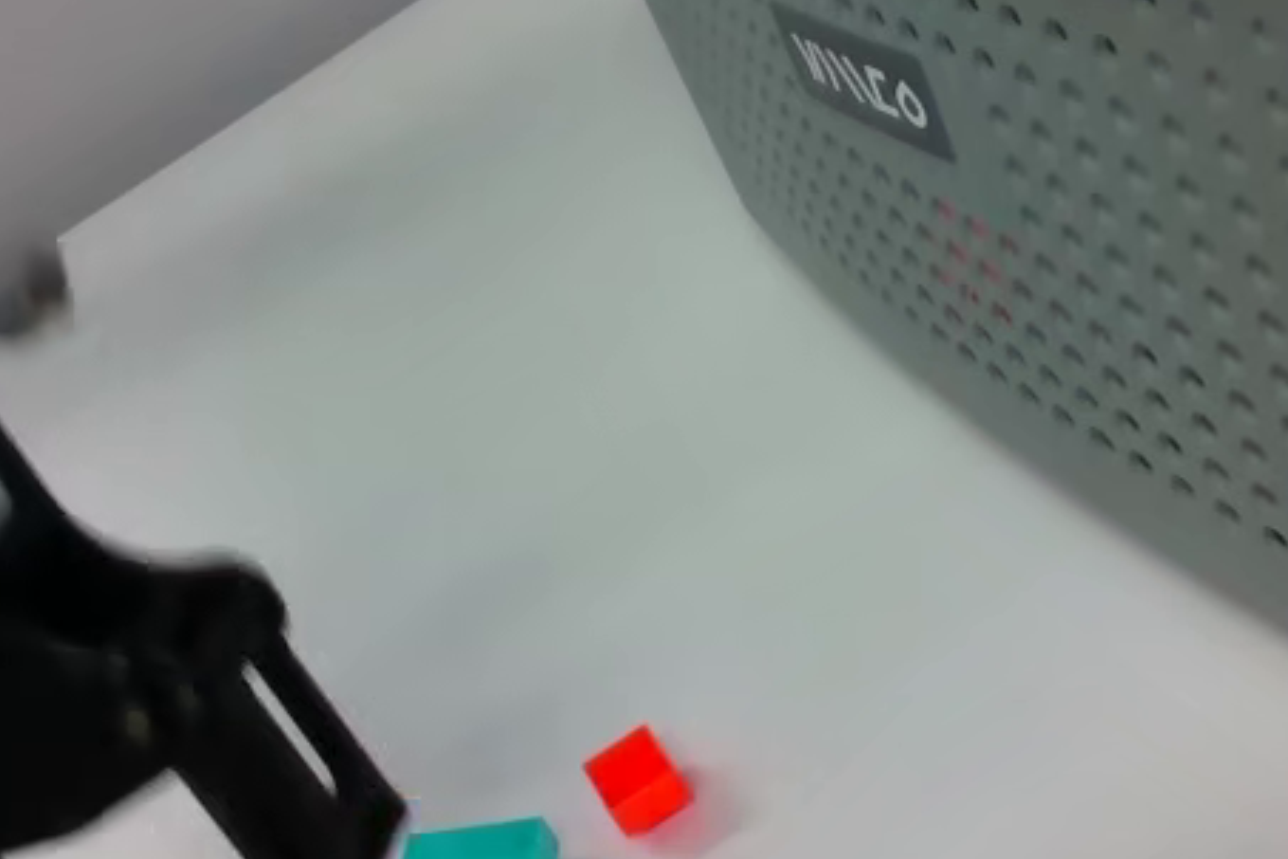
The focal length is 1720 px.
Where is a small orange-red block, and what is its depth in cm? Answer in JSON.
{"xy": [635, 777], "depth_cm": 33.4}
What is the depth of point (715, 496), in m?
0.402
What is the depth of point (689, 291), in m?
0.470
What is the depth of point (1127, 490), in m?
0.317
